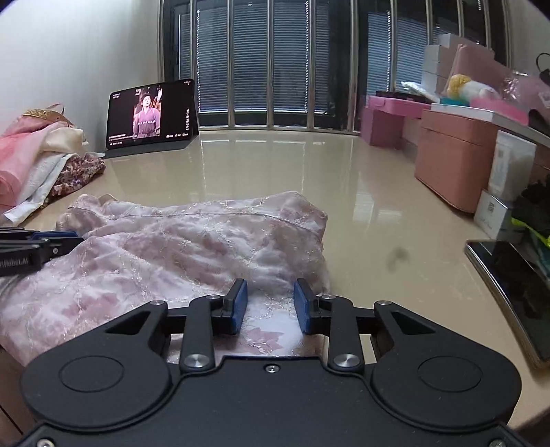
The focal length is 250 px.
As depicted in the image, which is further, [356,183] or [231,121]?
[231,121]

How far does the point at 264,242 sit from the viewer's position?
146 millimetres

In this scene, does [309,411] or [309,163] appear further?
[309,163]

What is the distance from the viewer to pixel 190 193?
13.49 inches

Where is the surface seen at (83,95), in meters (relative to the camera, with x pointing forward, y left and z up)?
(0.549, 0.573, 0.390)

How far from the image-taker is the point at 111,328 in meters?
0.065

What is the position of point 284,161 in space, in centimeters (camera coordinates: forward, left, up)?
(47.4, -2.5, 11.8)

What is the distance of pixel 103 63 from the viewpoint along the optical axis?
0.586 m

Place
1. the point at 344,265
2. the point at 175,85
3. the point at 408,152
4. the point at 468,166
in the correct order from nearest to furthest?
the point at 344,265
the point at 468,166
the point at 408,152
the point at 175,85

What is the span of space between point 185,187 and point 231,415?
354mm

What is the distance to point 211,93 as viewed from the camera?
824mm

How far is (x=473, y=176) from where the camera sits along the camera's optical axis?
25.5 cm

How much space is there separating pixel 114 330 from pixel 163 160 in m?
0.505

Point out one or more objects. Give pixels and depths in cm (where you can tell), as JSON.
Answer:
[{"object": "tablet", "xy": [153, 115], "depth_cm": 65.8}, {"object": "desk", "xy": [361, 213], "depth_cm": 29.0}, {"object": "dark phone", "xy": [516, 292]}]

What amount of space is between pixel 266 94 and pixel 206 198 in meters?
0.596

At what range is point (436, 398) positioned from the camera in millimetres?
36

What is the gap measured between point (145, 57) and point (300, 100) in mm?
653

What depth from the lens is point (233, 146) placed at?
1.928ft
